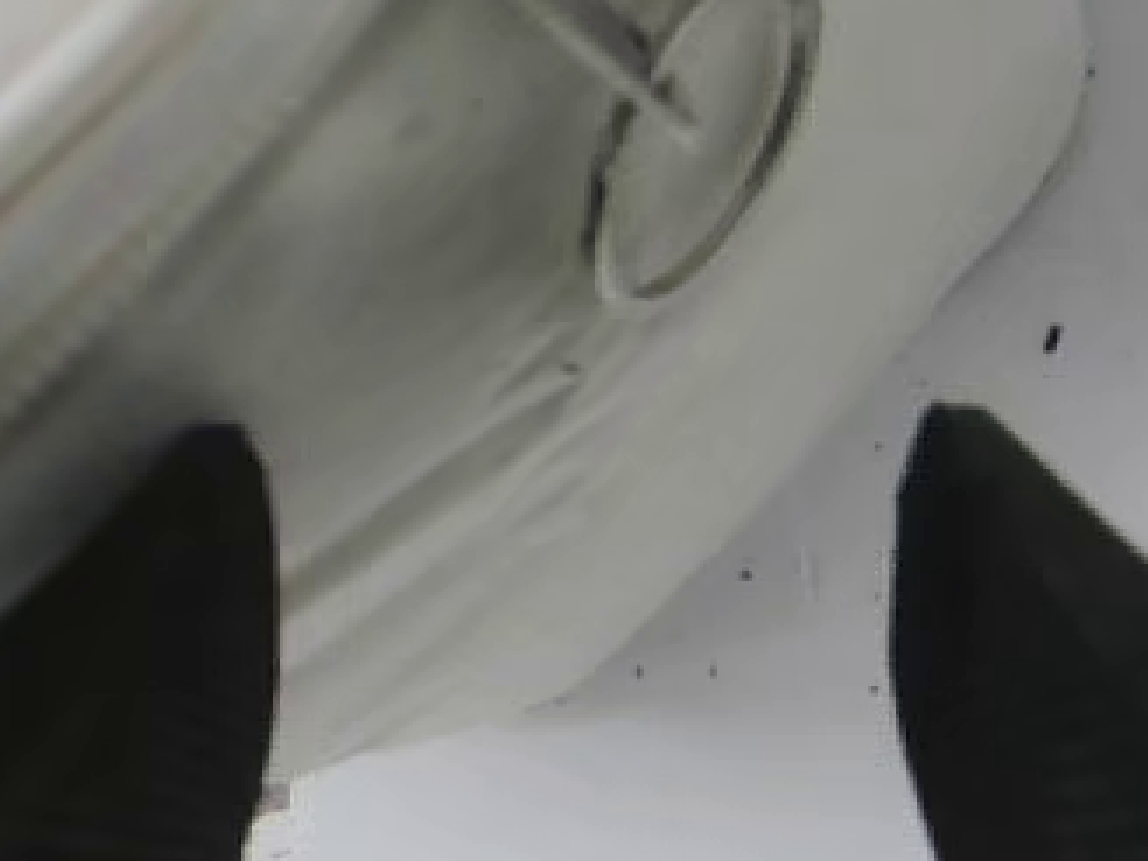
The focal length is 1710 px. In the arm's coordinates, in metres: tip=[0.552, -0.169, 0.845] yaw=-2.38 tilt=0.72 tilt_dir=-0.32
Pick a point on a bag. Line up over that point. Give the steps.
Bag: at (40, 47)
Going straight down, the gripper lands at: (831, 553)
Error right in the image ≈ -0.009 m
Error up in the image ≈ 0.025 m
Image right, in the arm's axes = (cos(yaw), sin(yaw)) = (cos(-2.38), sin(-2.38)) = (-0.724, -0.690)
Image up, in the arm's axes = (-sin(yaw), cos(yaw)) = (0.690, -0.724)
Move = error right × image right + error up × image up = -0.009 × (-0.724, -0.690) + 0.025 × (0.690, -0.724) = (0.024, -0.012) m
New position = tip + move = (0.552, -0.169) + (0.024, -0.012) = (0.576, -0.181) m
Length of the move = √(0.024² + (-0.012)²) = 0.027 m
Lined up before the move (within 0.02 m)? 0.027 ≥ 0.02, so no
